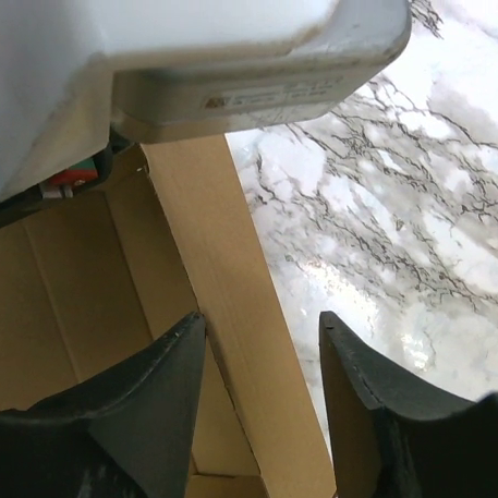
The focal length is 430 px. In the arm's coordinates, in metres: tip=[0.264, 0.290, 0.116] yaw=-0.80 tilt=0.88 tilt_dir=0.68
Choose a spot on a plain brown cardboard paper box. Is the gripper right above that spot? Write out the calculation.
Plain brown cardboard paper box: pixel (41, 302)
Spot straight below the gripper: (257, 313)
Offset right in the image ≈ -0.101 m
Offset up in the image ≈ 0.002 m
Image right, in the arm's axes = (cos(yaw), sin(yaw)) = (cos(-0.80), sin(-0.80)) = (0.697, -0.717)
Image up, in the arm's axes = (-sin(yaw), cos(yaw)) = (0.717, 0.697)
Move = offset right × image right + offset up × image up = -0.101 × (0.697, -0.717) + 0.002 × (0.717, 0.697) = (-0.069, 0.074) m
New position = tip + move = (0.264, 0.290) + (-0.069, 0.074) = (0.195, 0.364) m
Distance to move = √((-0.069)² + 0.074²) = 0.101 m
Lined up (within 0.02 m)? 0.101 ≥ 0.02, so no
